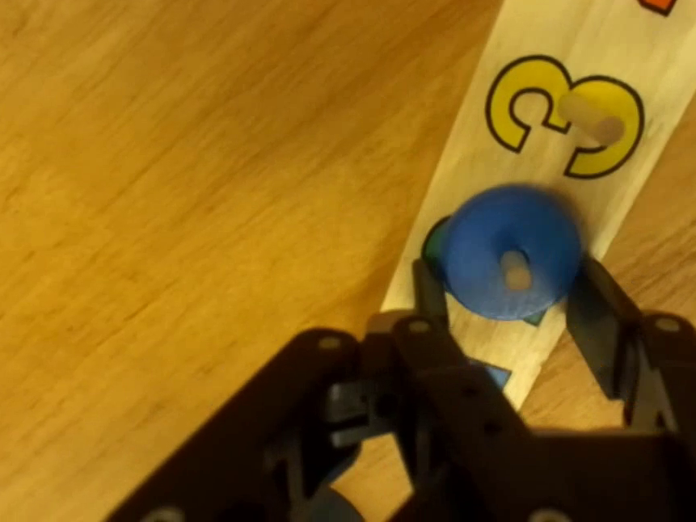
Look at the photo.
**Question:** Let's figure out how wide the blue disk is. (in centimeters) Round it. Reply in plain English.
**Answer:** For the blue disk, the width is 4 cm.

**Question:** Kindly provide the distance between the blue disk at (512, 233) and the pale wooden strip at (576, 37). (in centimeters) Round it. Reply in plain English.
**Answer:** Straight-line distance, the blue disk to the pale wooden strip: 5 cm.

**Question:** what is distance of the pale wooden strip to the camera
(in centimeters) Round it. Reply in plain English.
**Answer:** Looking through the camera, the pale wooden strip is about 16 cm away.

